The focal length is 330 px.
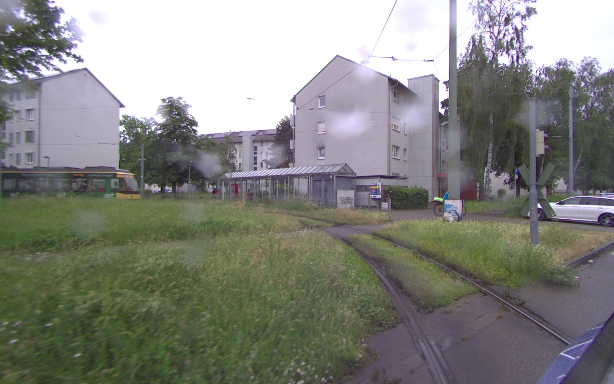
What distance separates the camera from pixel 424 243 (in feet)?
29.0

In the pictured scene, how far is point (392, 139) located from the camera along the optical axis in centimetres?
3175

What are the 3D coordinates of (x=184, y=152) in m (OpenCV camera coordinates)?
(-16.39, -5.16, 44.55)

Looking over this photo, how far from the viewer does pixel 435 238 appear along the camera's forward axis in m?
8.97

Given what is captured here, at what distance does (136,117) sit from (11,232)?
67.7 meters

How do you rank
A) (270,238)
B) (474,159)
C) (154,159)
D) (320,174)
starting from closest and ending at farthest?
(270,238), (474,159), (320,174), (154,159)

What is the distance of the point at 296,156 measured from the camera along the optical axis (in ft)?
122

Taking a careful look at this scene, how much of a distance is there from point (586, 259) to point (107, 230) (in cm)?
1179

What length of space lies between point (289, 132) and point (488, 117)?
159 ft

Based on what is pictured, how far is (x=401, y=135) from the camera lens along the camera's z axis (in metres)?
33.5

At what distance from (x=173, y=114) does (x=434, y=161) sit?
31.4 meters

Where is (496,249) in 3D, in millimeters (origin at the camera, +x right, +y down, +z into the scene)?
(3887, 1122, 6909)

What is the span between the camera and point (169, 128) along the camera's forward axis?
39.2 m

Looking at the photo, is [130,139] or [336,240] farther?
[130,139]

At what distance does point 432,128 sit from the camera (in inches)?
1355

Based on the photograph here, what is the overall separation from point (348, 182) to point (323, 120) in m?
12.4

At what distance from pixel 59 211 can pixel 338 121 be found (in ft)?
82.4

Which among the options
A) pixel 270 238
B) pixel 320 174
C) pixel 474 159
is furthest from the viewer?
pixel 320 174

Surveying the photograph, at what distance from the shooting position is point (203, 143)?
1695 inches

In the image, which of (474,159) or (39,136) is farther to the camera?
(39,136)

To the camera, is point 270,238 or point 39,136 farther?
point 39,136

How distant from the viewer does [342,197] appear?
23.9 metres

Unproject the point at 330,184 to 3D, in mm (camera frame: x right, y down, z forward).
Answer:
(1722, -520, 24370)
